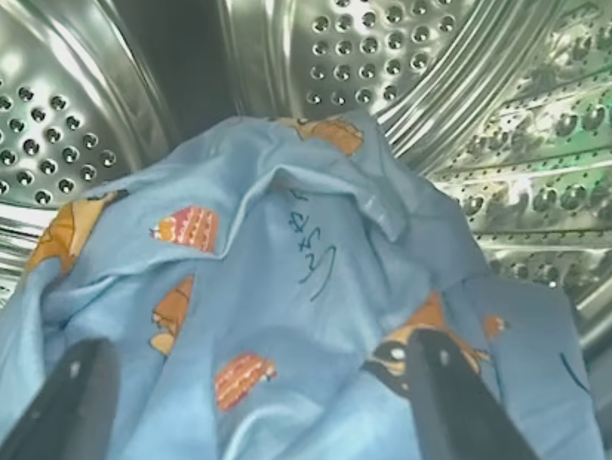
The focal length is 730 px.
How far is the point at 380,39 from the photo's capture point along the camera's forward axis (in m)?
0.42

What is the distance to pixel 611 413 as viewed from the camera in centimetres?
18.1

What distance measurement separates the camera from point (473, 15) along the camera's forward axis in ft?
1.38

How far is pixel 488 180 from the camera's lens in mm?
404

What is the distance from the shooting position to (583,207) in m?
0.34

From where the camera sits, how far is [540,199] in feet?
1.22

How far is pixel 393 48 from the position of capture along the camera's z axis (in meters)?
0.42

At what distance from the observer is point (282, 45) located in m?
0.39
